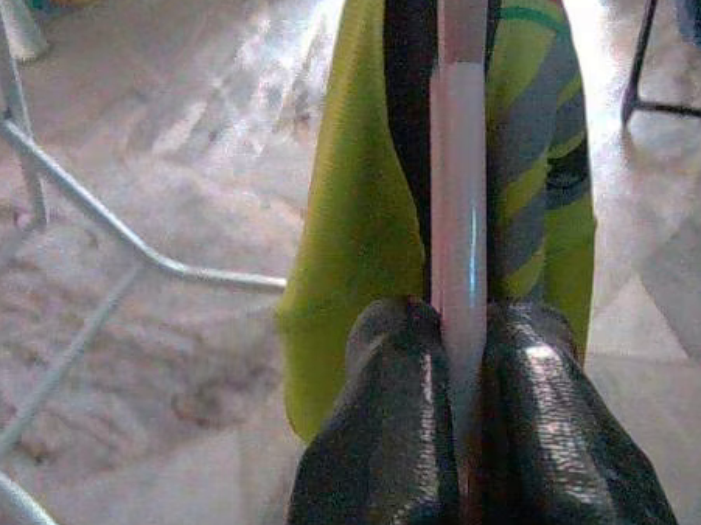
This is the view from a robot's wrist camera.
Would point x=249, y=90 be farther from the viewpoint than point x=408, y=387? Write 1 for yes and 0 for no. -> 1
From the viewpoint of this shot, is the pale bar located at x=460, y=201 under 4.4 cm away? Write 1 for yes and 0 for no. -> 0
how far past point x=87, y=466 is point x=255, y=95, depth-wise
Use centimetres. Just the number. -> 51.0
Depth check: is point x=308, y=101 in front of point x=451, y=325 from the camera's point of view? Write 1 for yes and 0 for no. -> 0
